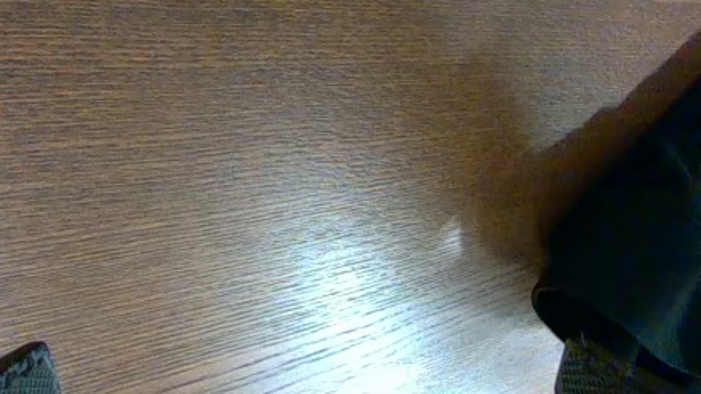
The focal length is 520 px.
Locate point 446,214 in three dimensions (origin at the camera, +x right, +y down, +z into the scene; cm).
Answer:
(4.1, 0.7, 22.7)

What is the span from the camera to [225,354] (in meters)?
0.201

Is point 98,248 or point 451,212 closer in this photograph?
point 98,248

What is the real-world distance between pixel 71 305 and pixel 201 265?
4.3cm

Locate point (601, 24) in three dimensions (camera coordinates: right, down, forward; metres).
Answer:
(0.104, -0.072, 0.222)

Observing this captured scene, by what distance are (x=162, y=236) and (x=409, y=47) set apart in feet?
0.343

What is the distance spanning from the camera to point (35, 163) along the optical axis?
0.134 m

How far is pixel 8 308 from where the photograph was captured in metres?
0.149

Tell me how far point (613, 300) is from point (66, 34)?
0.229 m

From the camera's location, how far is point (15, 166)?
0.434 feet

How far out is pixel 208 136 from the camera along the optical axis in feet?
0.512

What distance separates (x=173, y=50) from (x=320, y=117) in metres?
0.053

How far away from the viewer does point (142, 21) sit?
0.132 m

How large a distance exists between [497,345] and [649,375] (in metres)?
0.230

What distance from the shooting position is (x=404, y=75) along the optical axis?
183mm

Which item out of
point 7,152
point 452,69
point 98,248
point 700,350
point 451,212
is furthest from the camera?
point 700,350

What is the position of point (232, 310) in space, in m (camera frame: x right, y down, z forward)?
(-0.044, 0.042, 0.192)

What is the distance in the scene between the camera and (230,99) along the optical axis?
0.506 feet

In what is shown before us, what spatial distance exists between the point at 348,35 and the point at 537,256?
0.553ft

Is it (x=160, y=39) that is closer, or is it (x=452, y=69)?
(x=160, y=39)

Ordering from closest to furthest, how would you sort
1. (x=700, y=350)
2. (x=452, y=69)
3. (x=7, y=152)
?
(x=7, y=152) → (x=452, y=69) → (x=700, y=350)

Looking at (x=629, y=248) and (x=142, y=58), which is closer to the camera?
(x=142, y=58)

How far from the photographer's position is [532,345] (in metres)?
0.319
